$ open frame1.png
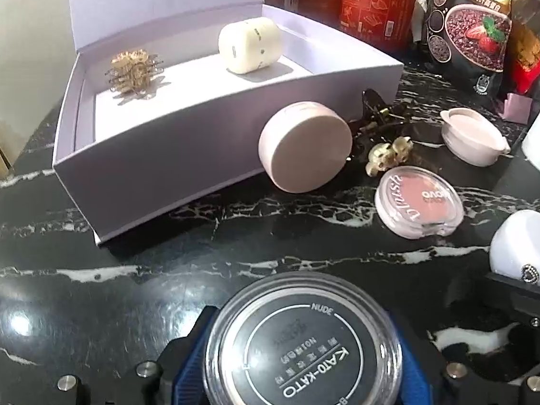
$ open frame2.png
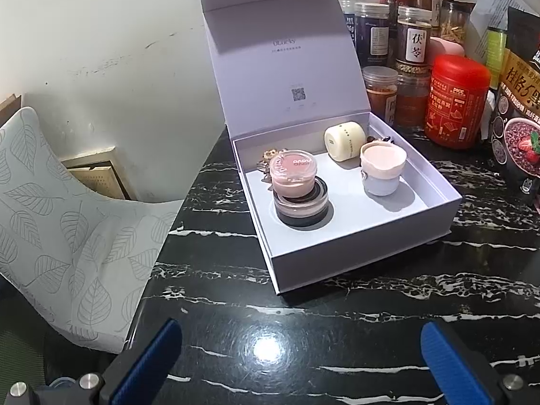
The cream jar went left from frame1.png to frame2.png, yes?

no

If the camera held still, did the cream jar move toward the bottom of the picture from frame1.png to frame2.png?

yes

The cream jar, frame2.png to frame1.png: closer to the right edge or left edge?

left edge

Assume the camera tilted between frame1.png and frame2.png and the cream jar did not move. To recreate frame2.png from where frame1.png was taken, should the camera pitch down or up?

up

